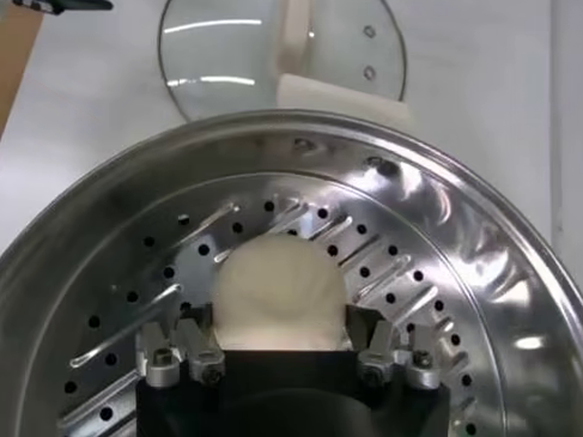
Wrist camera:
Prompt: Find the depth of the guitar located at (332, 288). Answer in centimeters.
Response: Not visible

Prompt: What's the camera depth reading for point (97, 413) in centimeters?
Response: 20.7 cm

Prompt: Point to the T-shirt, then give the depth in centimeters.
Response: Not in view

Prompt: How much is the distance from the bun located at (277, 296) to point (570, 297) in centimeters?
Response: 14.3 cm

